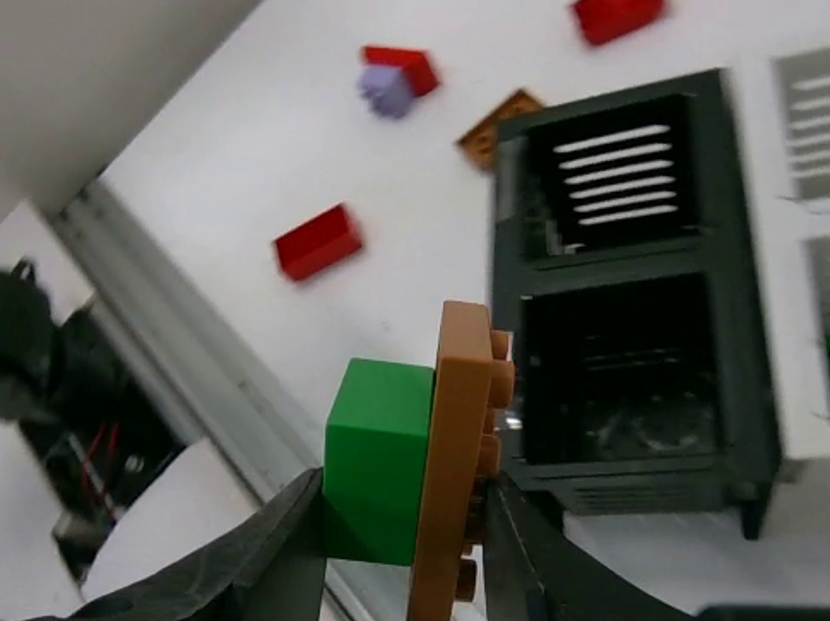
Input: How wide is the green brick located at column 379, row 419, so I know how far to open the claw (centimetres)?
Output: 1.8 cm
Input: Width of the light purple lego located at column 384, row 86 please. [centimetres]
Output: 4.4 cm
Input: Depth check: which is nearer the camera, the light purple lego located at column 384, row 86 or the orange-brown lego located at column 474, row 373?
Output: The orange-brown lego
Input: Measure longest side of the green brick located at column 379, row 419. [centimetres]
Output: 4.2 cm
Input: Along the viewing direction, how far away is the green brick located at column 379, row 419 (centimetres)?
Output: 12.6 cm
